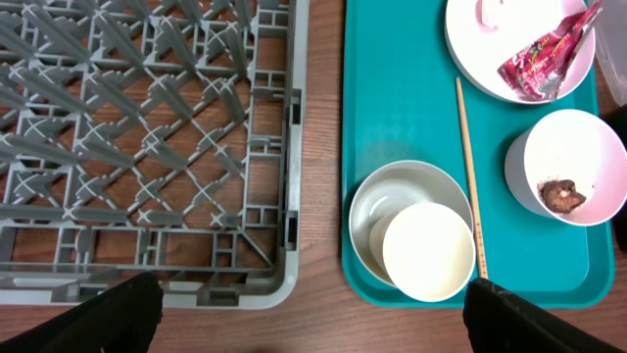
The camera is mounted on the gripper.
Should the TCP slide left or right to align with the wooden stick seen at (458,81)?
Right, judging by the image.
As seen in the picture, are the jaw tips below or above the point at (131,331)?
In the picture, the jaw tips are above the point at (131,331).
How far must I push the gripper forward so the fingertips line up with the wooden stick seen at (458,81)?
30.9 cm or so.
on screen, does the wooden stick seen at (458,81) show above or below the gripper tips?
The wooden stick seen at (458,81) appears above the gripper tips in the frame.
